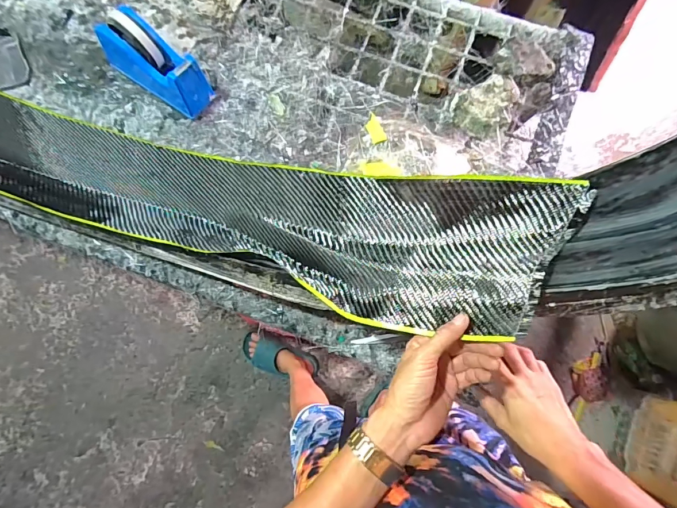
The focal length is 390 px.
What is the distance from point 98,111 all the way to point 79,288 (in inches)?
37.68

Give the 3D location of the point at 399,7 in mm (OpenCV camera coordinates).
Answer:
(105, -422, 668)

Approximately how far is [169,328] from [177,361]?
115 mm

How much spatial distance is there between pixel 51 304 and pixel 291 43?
1.253 metres

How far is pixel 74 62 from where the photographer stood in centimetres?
65.1

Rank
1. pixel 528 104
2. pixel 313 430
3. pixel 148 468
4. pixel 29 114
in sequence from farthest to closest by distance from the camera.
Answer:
pixel 148 468
pixel 313 430
pixel 528 104
pixel 29 114

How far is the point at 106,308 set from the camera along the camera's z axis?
1.382 metres

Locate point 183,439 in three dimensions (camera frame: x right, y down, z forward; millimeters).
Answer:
(-517, 619, 1313)

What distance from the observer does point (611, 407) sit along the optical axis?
1.345 m

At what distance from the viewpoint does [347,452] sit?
0.353 meters

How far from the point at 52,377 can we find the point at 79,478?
0.352 m

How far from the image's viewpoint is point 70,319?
1365 mm

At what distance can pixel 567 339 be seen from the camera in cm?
139.8

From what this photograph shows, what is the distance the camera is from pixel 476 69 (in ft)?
2.160

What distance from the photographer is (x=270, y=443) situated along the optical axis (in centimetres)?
133.1

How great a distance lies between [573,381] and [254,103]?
4.649 ft

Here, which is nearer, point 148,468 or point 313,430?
point 313,430

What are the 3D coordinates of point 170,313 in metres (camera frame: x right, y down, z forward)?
(-0.578, 0.206, 1.369)

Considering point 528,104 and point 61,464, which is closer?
point 528,104

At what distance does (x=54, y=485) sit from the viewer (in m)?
1.322

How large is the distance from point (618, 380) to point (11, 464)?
7.045ft

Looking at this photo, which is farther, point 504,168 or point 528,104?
point 528,104

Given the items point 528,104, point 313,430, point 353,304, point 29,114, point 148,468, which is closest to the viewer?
point 353,304
